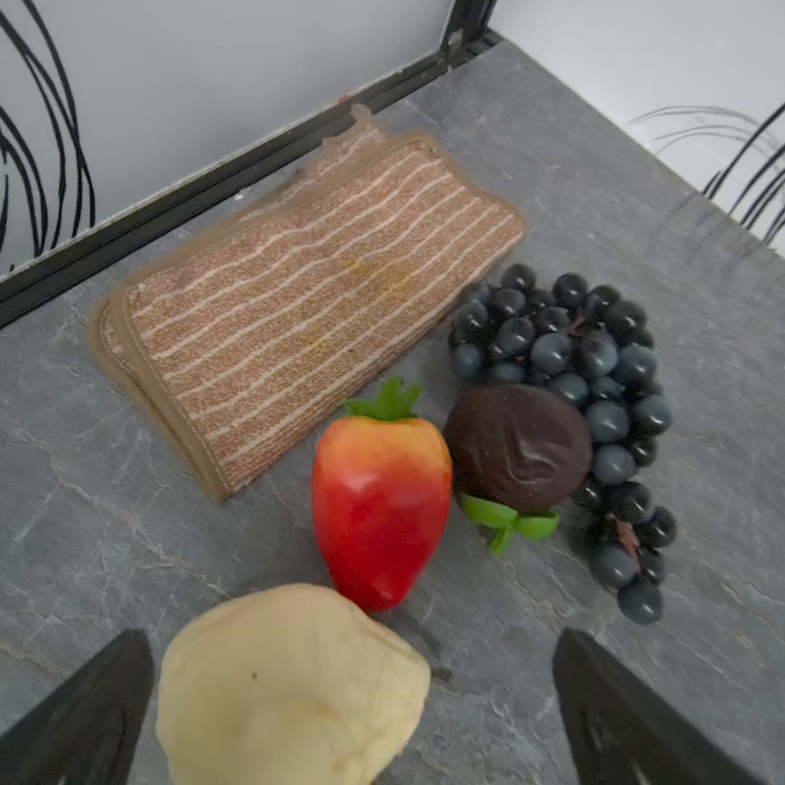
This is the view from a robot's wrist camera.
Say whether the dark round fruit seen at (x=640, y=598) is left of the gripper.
no

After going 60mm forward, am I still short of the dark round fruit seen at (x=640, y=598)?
yes

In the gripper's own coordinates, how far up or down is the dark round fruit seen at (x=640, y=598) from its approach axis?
down 71mm

